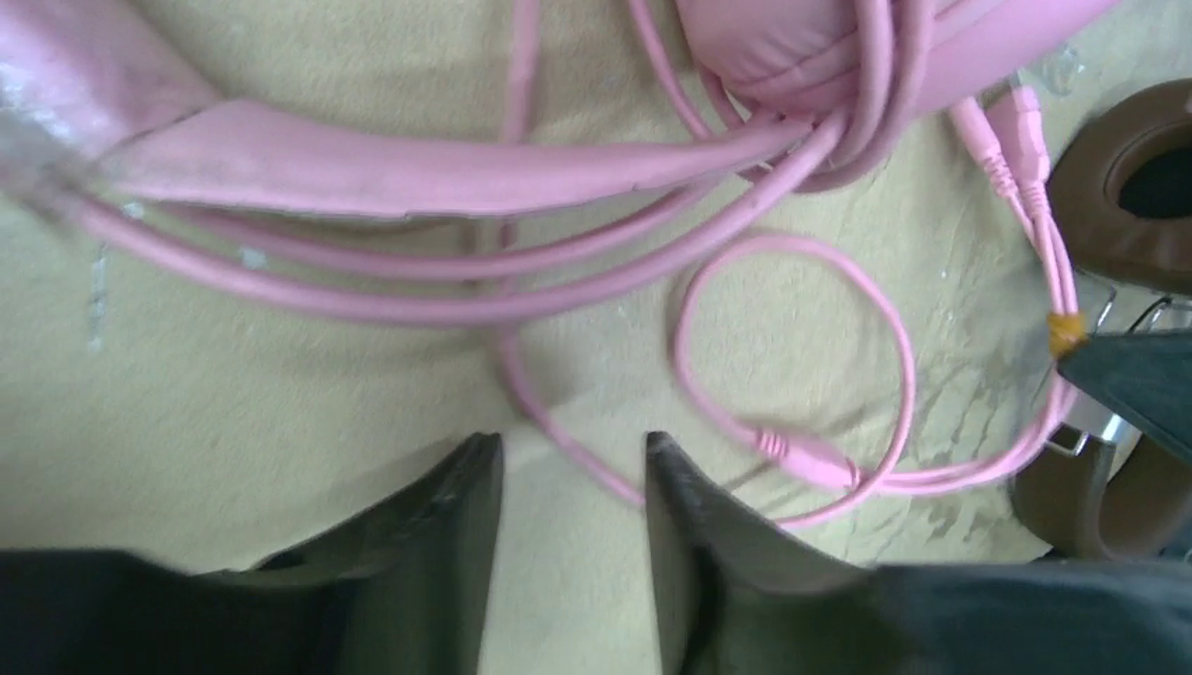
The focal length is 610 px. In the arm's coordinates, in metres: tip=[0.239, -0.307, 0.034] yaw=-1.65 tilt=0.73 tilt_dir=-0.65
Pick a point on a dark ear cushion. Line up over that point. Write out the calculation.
Dark ear cushion: pixel (1119, 189)
Spot straight below the gripper: (541, 415)
Error right in the picture: about 0.219 m
Error up in the picture: about 0.063 m
Picture right, in the arm's axes = (cos(yaw), sin(yaw)) = (cos(-1.65), sin(-1.65)) = (-0.079, -0.997)
Picture up, in the arm's axes = (-sin(yaw), cos(yaw)) = (0.997, -0.079)
Move = error right * picture right + error up * picture up = 0.219 * (-0.079, -0.997) + 0.063 * (0.997, -0.079) = (0.046, -0.223) m
Goal = tip + move = (0.239, -0.307) + (0.046, -0.223) = (0.285, -0.530) m
Length of the move = sqrt(0.046^2 + (-0.223)^2) = 0.228 m
Already lined up (within 0.02 m)? 0.228 >= 0.02, so no
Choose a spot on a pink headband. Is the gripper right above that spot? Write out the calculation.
Pink headband: pixel (834, 69)
Spot straight below the gripper: (541, 415)
Error right in the picture: about 0.028 m
Error up in the picture: about 0.080 m
Picture right, in the arm's axes = (cos(yaw), sin(yaw)) = (cos(-1.65), sin(-1.65)) = (-0.079, -0.997)
Picture up, in the arm's axes = (-sin(yaw), cos(yaw)) = (0.997, -0.079)
Move = error right * picture right + error up * picture up = 0.028 * (-0.079, -0.997) + 0.080 * (0.997, -0.079) = (0.078, -0.034) m
Goal = tip + move = (0.239, -0.307) + (0.078, -0.034) = (0.317, -0.341) m
Length of the move = sqrt(0.078^2 + (-0.034)^2) = 0.085 m
Lined up (within 0.02 m)? 0.085 >= 0.02, so no
